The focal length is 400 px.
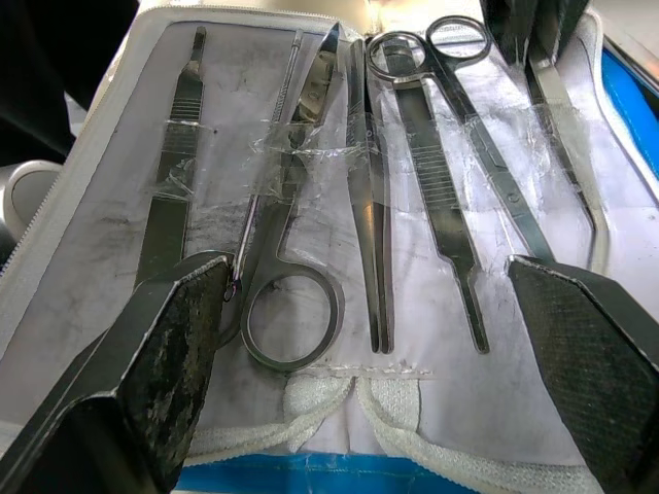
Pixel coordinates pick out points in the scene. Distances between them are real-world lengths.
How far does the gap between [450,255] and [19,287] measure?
4.16 inches

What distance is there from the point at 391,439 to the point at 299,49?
0.138 m

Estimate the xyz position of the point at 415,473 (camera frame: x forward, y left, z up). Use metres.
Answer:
(0.074, -0.017, -0.043)

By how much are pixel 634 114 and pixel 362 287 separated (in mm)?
105

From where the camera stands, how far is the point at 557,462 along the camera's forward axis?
0.229ft

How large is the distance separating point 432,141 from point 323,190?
37mm

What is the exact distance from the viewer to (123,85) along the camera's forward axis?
13.9 cm

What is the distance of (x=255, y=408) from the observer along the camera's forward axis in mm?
82

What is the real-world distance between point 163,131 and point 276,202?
0.165ft

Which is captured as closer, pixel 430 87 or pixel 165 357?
pixel 165 357

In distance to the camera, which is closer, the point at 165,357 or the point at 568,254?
the point at 165,357

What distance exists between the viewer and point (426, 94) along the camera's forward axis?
0.132 meters

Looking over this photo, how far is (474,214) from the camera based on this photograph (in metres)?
0.106

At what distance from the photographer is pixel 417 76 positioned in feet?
0.449

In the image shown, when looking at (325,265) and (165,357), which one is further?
(325,265)

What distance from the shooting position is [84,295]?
96mm

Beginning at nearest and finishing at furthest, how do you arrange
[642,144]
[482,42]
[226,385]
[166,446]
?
[166,446]
[226,385]
[642,144]
[482,42]

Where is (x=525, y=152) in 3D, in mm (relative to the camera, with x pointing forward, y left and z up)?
(115, -58, 26)

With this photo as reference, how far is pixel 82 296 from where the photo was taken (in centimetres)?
9.6

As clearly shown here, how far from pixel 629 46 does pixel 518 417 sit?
14.5cm

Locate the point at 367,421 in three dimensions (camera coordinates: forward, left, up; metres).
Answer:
(0.080, -0.008, -0.036)

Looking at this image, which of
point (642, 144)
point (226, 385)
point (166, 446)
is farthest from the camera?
point (642, 144)

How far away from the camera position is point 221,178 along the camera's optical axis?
0.382 ft
